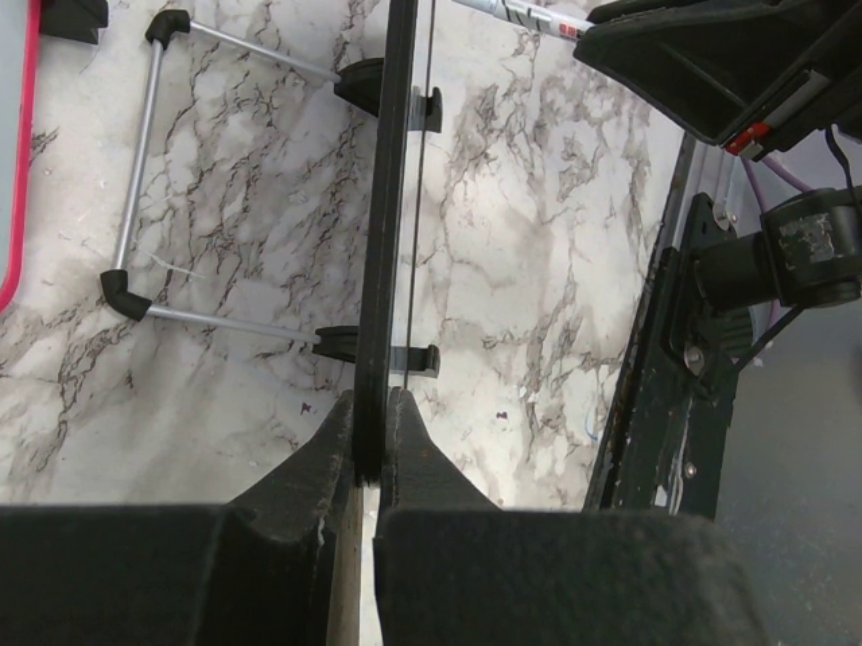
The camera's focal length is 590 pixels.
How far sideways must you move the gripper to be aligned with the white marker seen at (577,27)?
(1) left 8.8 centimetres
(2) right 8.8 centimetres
(2)
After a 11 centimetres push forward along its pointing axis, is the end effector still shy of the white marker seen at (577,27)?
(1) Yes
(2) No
(1)
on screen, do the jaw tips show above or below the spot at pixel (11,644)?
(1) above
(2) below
(1)
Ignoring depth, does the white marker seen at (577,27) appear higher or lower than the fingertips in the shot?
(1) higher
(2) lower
(1)
